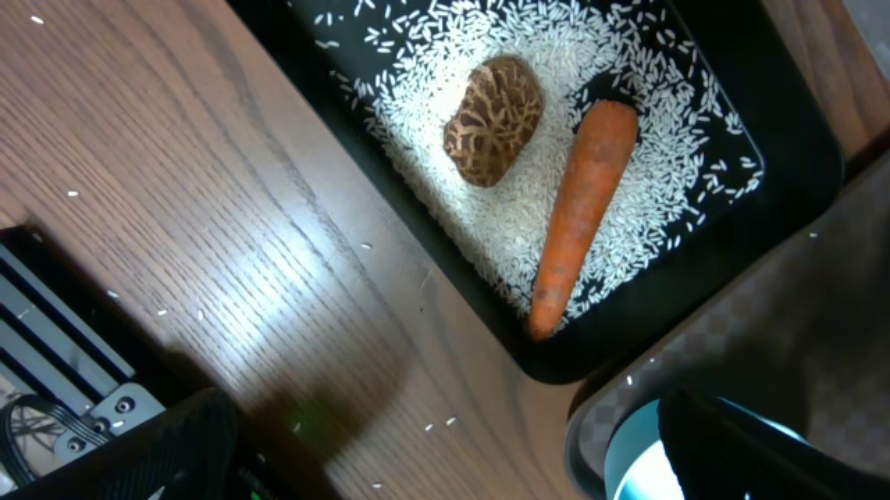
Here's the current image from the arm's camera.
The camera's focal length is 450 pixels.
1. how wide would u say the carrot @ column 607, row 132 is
0.025 m.
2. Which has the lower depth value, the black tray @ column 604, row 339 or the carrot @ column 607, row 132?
The carrot.
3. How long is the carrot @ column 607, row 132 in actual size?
0.136 m.
